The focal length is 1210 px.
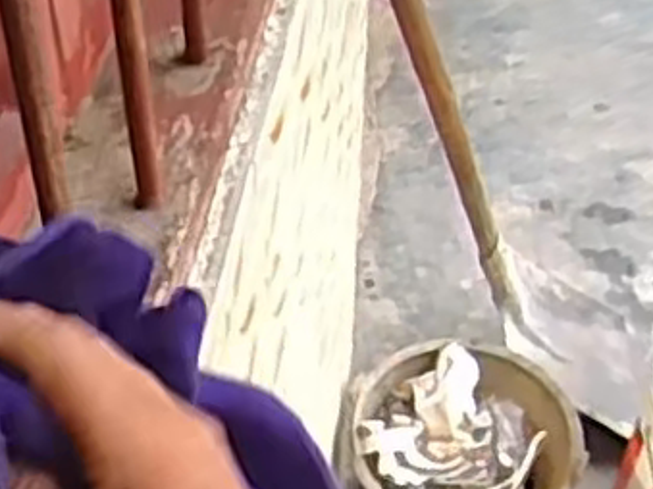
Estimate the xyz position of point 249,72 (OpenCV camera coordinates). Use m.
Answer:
(-0.043, -0.097, 0.678)

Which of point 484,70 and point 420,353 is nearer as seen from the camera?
point 420,353

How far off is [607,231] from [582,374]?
447mm

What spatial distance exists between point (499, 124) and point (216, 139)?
6.295ft

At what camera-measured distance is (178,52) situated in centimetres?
65.3

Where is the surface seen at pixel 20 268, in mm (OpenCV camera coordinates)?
(-104, 8, 404)

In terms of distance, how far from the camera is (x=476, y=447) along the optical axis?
166.9cm

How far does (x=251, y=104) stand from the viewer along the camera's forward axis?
67.1 cm

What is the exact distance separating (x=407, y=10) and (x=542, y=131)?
1.11 m

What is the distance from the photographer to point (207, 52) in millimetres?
652

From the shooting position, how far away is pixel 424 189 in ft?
7.71

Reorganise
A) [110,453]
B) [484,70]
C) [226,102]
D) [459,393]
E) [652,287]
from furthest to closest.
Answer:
[484,70] → [652,287] → [459,393] → [226,102] → [110,453]

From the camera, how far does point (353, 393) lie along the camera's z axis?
166.4 cm

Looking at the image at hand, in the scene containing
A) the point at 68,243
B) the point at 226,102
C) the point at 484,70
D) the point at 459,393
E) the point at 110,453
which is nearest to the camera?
the point at 110,453

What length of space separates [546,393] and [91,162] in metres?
1.19

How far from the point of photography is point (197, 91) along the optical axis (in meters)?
0.64

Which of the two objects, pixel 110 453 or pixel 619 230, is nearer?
pixel 110 453

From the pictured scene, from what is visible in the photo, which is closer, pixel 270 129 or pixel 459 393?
pixel 270 129

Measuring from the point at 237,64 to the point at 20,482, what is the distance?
35.1cm

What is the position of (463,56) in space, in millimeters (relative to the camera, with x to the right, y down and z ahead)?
(285, -396, 2595)

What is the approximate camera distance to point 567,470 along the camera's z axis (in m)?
1.66

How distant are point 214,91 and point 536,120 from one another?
1.93m

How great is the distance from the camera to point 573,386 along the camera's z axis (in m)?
1.89
